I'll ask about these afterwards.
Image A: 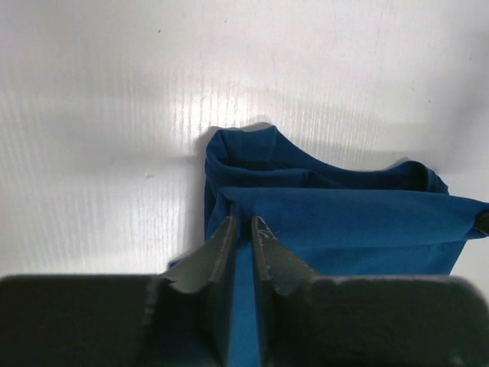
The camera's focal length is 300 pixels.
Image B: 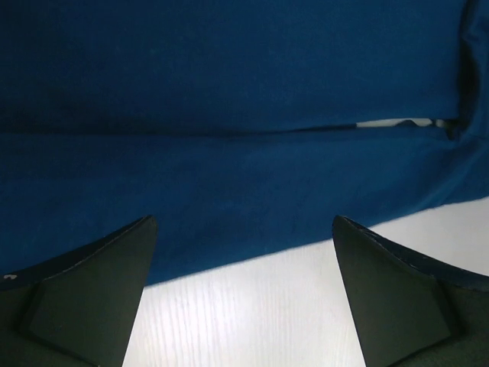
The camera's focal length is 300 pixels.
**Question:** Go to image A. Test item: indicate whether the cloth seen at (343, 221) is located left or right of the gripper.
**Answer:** Right.

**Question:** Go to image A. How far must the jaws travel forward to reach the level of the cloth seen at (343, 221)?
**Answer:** 0.020 m.

